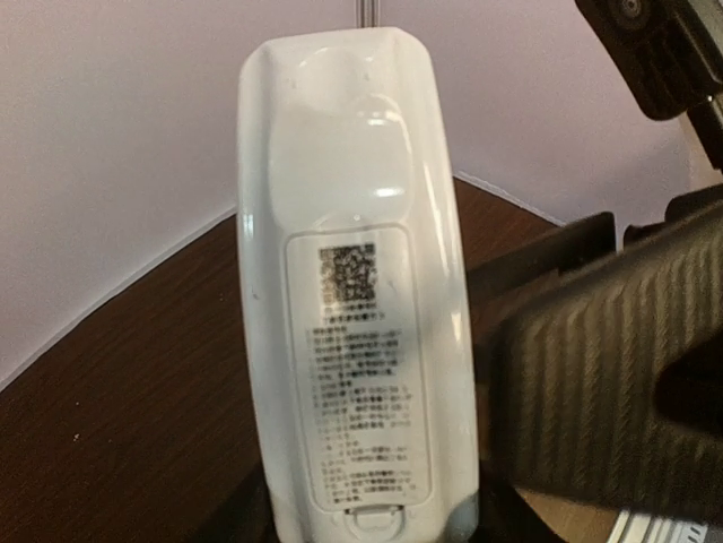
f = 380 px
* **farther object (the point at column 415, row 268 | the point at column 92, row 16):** The point at column 92, row 16
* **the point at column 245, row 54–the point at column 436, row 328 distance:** 24.5 inches
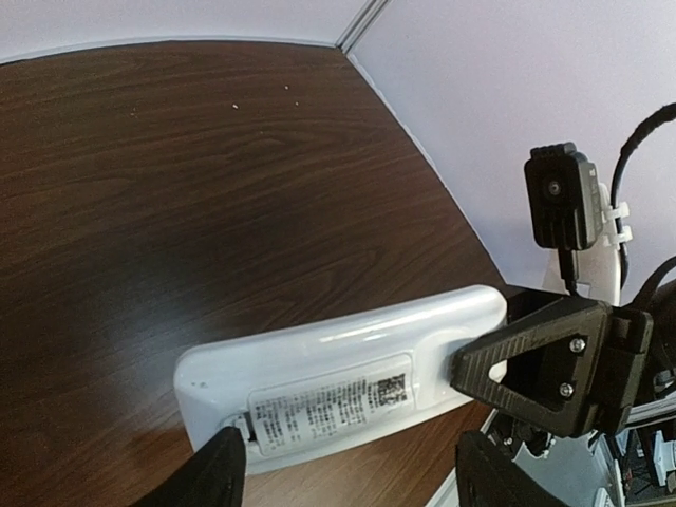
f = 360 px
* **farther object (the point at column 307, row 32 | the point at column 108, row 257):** The point at column 307, row 32
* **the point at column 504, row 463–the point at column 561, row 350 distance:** 3.5 inches
